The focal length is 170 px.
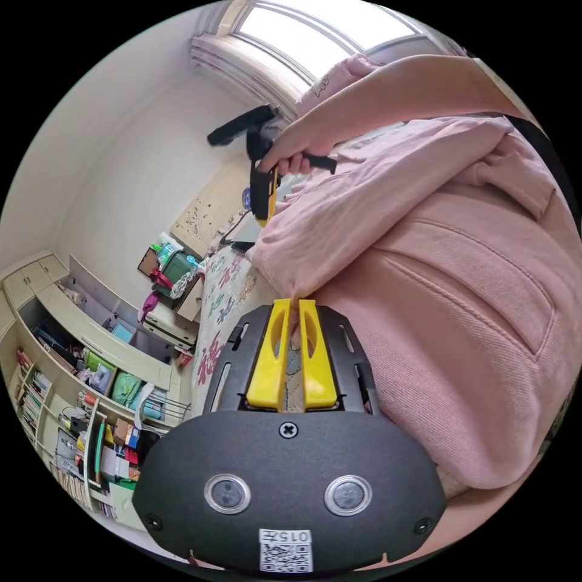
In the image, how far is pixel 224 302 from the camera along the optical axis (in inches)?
22.81

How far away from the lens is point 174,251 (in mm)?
1863

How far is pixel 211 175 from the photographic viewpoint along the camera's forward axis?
1.899 m

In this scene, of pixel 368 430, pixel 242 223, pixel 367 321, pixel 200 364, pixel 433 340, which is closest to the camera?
pixel 368 430

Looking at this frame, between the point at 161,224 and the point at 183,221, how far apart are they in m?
0.356

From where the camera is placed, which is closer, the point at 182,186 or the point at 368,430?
the point at 368,430

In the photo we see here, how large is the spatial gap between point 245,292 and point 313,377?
1.308 feet

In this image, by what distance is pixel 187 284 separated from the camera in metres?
1.813

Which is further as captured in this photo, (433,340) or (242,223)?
(242,223)

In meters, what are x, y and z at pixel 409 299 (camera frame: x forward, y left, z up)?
(0.117, -0.093, -0.002)

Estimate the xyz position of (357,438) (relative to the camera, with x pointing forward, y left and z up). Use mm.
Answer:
(42, -21, -47)

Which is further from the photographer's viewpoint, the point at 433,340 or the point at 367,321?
the point at 367,321

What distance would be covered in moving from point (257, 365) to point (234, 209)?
101.38 inches

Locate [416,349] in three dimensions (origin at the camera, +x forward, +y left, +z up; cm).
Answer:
(10.5, -9.3, -4.0)

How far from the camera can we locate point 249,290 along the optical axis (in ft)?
1.436

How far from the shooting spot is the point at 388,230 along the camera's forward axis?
0.150 m

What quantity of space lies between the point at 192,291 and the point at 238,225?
3.083 feet

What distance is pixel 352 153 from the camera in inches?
16.56

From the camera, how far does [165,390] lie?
5.836 feet

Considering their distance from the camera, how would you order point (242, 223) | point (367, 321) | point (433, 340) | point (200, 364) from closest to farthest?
1. point (433, 340)
2. point (367, 321)
3. point (200, 364)
4. point (242, 223)

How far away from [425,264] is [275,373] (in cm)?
13.1

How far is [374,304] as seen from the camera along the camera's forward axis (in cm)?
14.8

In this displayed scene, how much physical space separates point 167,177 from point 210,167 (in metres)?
0.668
